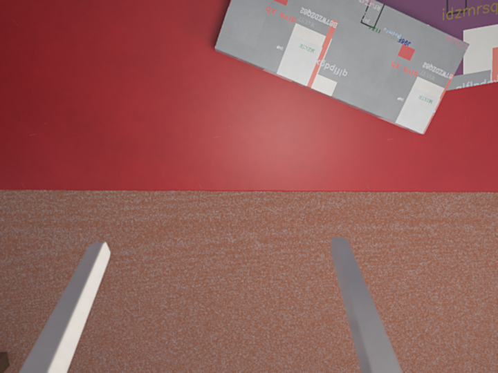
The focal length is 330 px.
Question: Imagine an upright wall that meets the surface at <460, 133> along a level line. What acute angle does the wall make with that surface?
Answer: ~90 deg

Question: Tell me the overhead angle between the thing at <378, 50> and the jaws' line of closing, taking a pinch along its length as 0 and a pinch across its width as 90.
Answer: ~22 deg

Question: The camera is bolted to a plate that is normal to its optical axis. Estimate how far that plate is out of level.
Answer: ~16 deg

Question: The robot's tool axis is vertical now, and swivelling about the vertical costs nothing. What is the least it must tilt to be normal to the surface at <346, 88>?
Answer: ~0 deg

